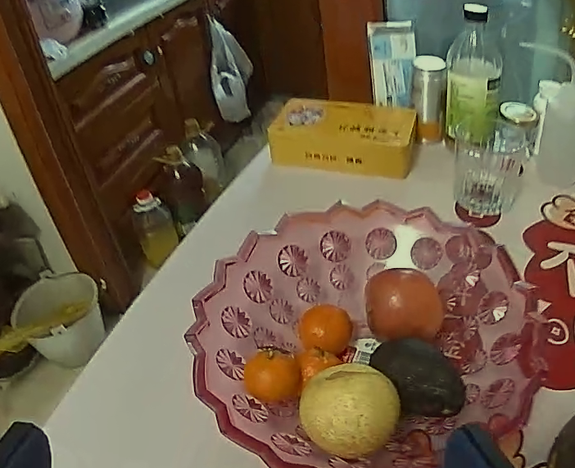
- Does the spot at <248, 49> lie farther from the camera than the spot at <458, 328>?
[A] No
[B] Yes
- [B]
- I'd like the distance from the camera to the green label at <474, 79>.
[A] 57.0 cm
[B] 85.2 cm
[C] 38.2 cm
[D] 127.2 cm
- [A]
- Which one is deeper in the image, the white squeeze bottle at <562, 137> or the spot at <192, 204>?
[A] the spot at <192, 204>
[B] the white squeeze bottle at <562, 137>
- [A]
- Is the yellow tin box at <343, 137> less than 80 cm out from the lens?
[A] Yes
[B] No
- [A]
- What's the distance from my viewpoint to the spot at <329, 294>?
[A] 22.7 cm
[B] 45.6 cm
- [B]
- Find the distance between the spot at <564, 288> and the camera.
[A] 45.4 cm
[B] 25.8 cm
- [A]
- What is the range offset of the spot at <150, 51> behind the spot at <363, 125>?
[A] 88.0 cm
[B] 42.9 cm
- [A]
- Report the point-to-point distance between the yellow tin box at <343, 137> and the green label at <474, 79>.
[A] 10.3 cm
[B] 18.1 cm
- [B]
